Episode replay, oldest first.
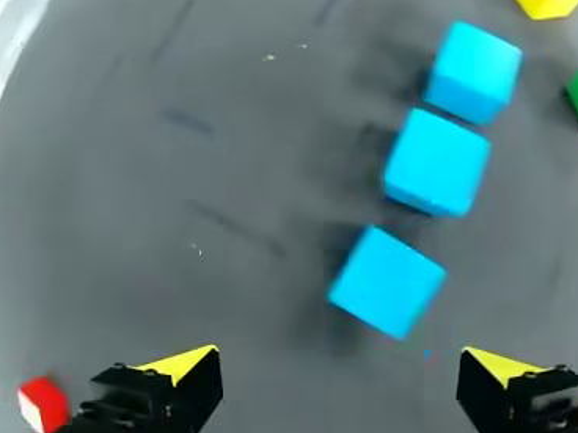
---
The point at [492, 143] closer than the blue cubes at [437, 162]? no
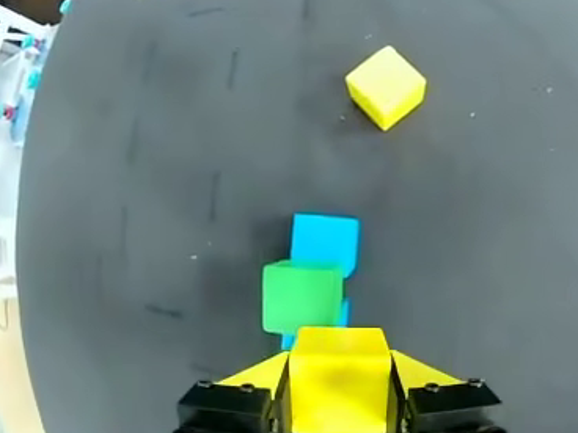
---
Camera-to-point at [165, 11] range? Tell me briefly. Close to 0.239 metres.
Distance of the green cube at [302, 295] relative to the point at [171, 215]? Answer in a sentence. It's about 0.131 metres.
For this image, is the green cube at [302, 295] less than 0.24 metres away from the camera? yes
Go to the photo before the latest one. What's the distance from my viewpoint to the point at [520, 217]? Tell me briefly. Approximately 0.122 metres.
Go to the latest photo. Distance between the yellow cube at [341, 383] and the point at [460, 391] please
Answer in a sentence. My estimate is 0.036 metres.
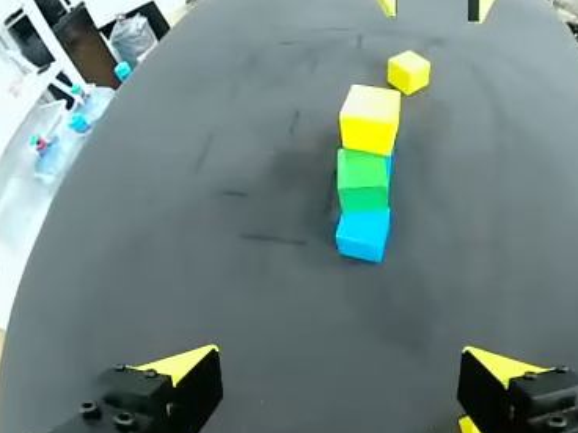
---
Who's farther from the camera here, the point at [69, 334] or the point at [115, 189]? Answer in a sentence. It's the point at [115, 189].
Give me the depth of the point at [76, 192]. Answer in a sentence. It's about 0.341 metres away.
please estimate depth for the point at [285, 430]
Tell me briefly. Roughly 0.183 metres.
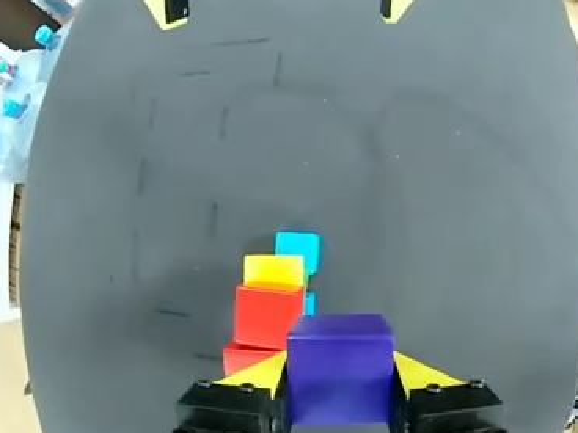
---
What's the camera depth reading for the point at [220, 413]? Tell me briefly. Roughly 0.065 metres from the viewpoint.
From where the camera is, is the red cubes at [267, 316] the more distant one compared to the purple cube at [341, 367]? yes
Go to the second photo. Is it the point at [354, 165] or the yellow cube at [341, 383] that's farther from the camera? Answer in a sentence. The point at [354, 165] is the more distant one.
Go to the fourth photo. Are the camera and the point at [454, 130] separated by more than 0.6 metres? no
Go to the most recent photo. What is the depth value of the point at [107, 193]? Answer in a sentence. The camera is 0.312 metres from the point at [107, 193].
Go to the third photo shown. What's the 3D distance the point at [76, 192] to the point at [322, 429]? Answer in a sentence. It comes to 0.362 metres.
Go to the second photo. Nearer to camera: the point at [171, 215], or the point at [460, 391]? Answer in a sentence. The point at [460, 391] is closer to the camera.
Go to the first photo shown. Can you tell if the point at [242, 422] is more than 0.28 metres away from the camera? no
